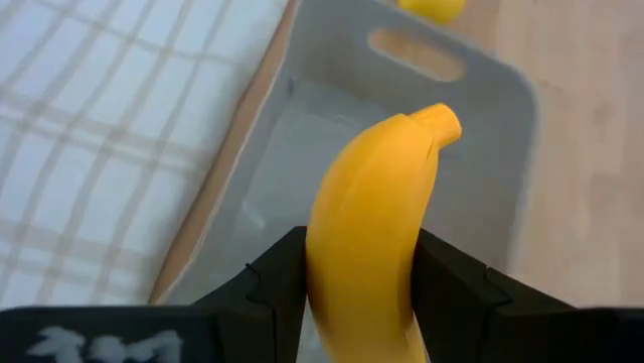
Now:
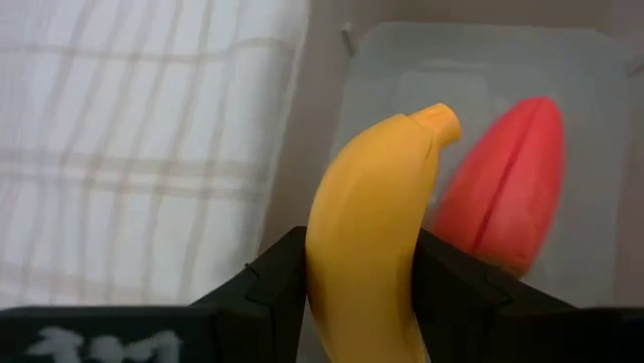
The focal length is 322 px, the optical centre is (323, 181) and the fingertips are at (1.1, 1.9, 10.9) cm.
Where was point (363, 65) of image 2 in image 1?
[296, 106]
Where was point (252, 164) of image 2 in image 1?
[200, 152]
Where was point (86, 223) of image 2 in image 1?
[8, 162]
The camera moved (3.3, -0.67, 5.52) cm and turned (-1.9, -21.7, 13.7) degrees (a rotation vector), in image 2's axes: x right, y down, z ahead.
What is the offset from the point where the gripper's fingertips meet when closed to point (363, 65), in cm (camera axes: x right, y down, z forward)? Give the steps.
Same point in image 1: (296, 106)
Lens distortion: small
Corrected for the turn = (296, 106) rotated by (1.9, 21.7, -13.7) degrees = (400, 86)
Disparity in x = 400 − 363 = 37 px
Pixels from centre = 400 − 323 = 77 px
Depth = (focal length × move right − pixels from centre × move ahead) / disparity = (322 × 3.3 − 77 × 5.52) / 37 = (1062.6 − 425.04) / 37 = 637.56 / 37 = 17.2 cm
Right of the camera = (x − centre x) × depth / focal length = (363 − 323) × 17.2 / 322 = 2.1 cm
Down from the camera = (y − centre y) × depth / focal length = (65 − 181) × 17.2 / 322 = -6.2 cm
From the fingertips = (right, down, depth) − fingertips = (2.1, -6.2, 17.2) − (1.1, 1.9, 10.9) = (1.0, -8.1, 6.3) cm
Is that point where the fingertips would close? no
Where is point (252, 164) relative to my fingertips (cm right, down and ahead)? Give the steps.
Same point in image 1: (200, 152)
Lens distortion: small
Corrected for the turn = (200, 152) rotated by (1.9, 21.7, -13.7) degrees = (322, 158)
Disparity in x = 322 − 252 = 70 px
Pixels from centre = 322 − 323 = -1 px
Depth = (focal length × move right − pixels from centre × move ahead) / disparity = (322 × 3.3 − (-1) × 5.52) / 70 = (1062.6 − (-5.52)) / 70 = 1068.12 / 70 = 15.3 cm
Right of the camera = (x − centre x) × depth / focal length = (252 − 323) × 15.3 / 322 = -3.4 cm
Down from the camera = (y − centre y) × depth / focal length = (164 − 181) × 15.3 / 322 = -0.8 cm
From the fingertips = (right, down, depth) − fingertips = (-3.4, -0.8, 15.3) − (1.1, 1.9, 10.9) = (-4.5, -2.7, 4.4) cm
Is that point where the fingertips would close? no
